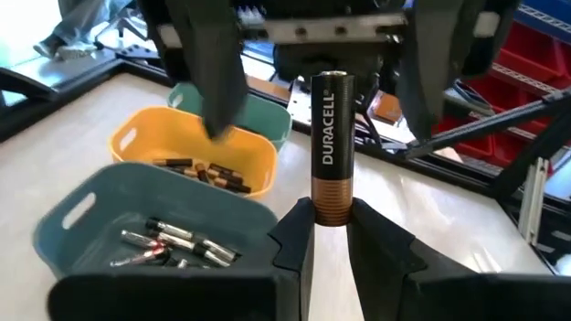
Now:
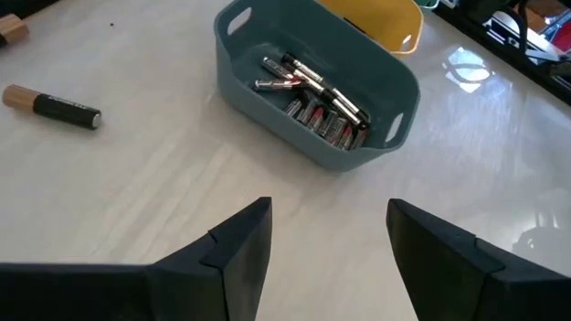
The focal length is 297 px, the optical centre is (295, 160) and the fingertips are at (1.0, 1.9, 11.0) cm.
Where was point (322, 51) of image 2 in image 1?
[187, 206]
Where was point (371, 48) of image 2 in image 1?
[229, 199]
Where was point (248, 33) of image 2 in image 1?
[100, 213]
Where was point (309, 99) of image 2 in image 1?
[177, 261]
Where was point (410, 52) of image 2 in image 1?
[269, 187]
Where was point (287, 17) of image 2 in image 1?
[141, 186]
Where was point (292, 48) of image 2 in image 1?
[156, 210]
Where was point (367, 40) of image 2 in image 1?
[221, 192]
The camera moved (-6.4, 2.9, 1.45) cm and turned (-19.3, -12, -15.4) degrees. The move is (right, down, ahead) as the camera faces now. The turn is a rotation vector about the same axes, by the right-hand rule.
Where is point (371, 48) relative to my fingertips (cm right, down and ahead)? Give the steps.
Same point in image 1: (229, 199)
Lens distortion: small
With the camera's turn undone = (229, 199) rotated by (19.3, 12, 15.4) degrees = (297, 88)
Disparity in x = 297 - 371 = -74 px
Pixels from centre = 297 - 295 = 2 px
Depth = (focal length · move right - pixels from centre · move ahead) / disparity = (297 · (-6.4) - 2 · 1.45) / (-74) = (-1900.8 - 2.9) / (-74) = -1903.7 / (-74) = 25.7 cm
Right of the camera = (x - centre x) · depth / focal length = (371 - 295) · 25.7 / 297 = 6.6 cm
Down from the camera = (y - centre y) · depth / focal length = (48 - 160) · 25.7 / 297 = -9.7 cm
From the fingertips = (right, down, depth) - fingertips = (6.6, -9.7, 25.7) - (1.0, 1.9, 11.0) = (5.6, -11.6, 14.7) cm
Would closing now pinch that exact spot? no
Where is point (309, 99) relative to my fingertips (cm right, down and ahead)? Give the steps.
Same point in image 1: (177, 261)
Lens distortion: small
With the camera's turn undone = (177, 261) rotated by (19.3, 12, 15.4) degrees = (240, 132)
Disparity in x = 240 - 309 = -69 px
Pixels from centre = 240 - 295 = -55 px
Depth = (focal length · move right - pixels from centre · move ahead) / disparity = (297 · (-6.4) - (-55) · 1.45) / (-69) = (-1900.8 - (-79.75)) / (-69) = -1821.05 / (-69) = 26.4 cm
Right of the camera = (x - centre x) · depth / focal length = (309 - 295) · 26.4 / 297 = 1.2 cm
Down from the camera = (y - centre y) · depth / focal length = (99 - 160) · 26.4 / 297 = -5.4 cm
From the fingertips = (right, down, depth) - fingertips = (1.2, -5.4, 26.4) - (1.0, 1.9, 11.0) = (0.2, -7.3, 15.4) cm
Would closing now pinch that exact spot? no
